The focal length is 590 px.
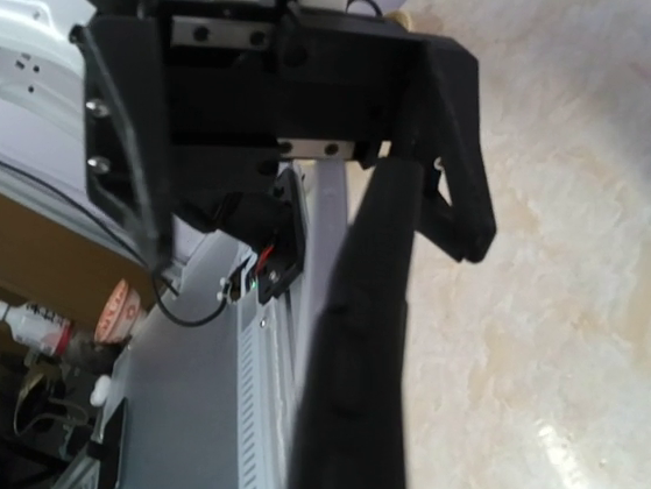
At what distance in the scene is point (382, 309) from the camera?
77 millimetres

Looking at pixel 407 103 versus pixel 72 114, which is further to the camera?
pixel 72 114

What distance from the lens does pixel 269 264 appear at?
0.610m

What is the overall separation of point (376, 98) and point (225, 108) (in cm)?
5.9

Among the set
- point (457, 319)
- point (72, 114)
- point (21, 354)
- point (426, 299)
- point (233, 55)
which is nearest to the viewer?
point (233, 55)

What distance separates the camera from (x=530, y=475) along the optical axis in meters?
0.259

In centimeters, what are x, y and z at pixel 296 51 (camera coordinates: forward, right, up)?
(19.2, -1.0, 6.4)

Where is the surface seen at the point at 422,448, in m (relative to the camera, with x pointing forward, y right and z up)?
(0.326, 0.055, -0.117)

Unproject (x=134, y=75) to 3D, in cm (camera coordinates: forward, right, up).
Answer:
(15.7, -5.3, 4.7)

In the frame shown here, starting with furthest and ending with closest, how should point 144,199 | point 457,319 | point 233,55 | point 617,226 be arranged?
point 457,319 → point 617,226 → point 233,55 → point 144,199

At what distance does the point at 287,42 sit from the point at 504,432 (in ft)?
0.701

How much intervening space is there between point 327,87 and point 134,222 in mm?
95

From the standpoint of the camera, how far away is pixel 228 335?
0.634 meters

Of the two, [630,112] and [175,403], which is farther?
[175,403]

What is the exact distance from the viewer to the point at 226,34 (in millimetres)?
197

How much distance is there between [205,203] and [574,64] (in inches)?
14.26

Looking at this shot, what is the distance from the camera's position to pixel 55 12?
0.323 meters

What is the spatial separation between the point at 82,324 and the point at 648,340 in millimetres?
975

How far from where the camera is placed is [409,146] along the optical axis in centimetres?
21.3

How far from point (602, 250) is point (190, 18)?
0.737ft

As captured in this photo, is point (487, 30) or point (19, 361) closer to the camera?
point (487, 30)

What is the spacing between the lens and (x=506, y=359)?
0.308 meters

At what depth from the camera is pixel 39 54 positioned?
1.146ft
